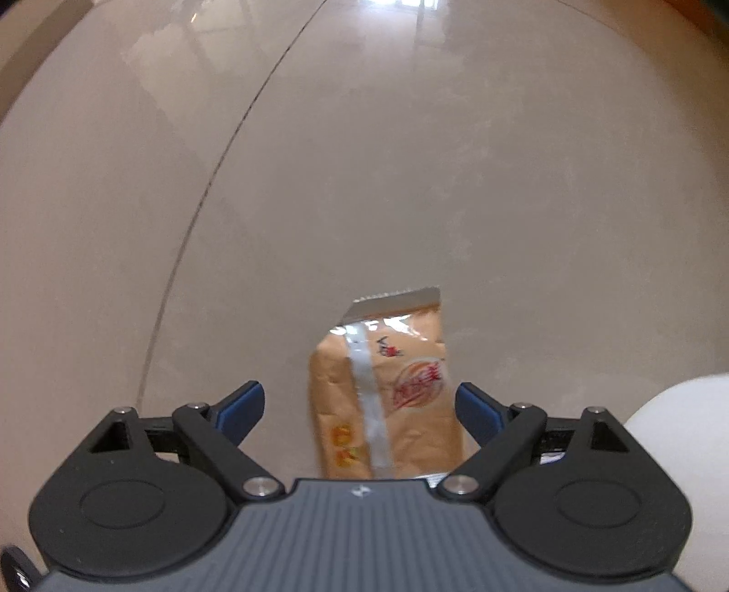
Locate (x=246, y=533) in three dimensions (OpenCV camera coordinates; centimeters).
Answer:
(-2.1, 3.9, 4.5)

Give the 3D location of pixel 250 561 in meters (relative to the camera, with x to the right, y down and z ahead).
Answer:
(-0.019, 0.040, 0.039)

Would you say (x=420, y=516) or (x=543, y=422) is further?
(x=543, y=422)

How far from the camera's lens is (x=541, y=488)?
0.179ft

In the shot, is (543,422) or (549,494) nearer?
(549,494)

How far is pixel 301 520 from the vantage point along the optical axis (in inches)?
1.99

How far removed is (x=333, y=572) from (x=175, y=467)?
0.042 metres

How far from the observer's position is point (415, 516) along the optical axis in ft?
0.171

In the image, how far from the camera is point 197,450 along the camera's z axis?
0.071m

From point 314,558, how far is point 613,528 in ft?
0.173

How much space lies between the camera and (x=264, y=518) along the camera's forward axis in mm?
50

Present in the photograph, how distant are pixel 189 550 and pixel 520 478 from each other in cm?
6.4

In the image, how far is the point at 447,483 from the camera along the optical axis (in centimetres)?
6.1

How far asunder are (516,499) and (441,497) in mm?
15

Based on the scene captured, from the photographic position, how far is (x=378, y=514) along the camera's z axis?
53mm

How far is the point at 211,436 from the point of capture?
76 millimetres
